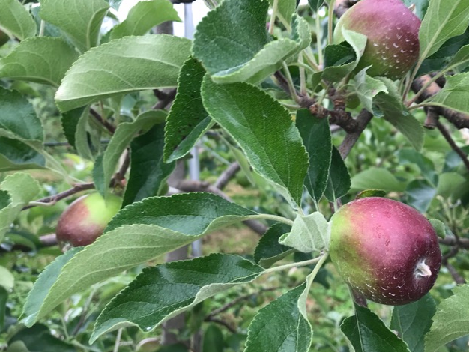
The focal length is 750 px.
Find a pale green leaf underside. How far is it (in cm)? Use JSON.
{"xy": [123, 69], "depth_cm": 31.4}
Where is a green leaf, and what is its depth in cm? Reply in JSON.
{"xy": [139, 242], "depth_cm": 28.5}
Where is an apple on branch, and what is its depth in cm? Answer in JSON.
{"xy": [384, 249], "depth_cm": 29.6}
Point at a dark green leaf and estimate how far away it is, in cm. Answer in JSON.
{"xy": [172, 290], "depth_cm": 30.3}
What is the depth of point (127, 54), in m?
0.31
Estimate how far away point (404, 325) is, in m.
0.37
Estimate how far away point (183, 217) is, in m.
0.31
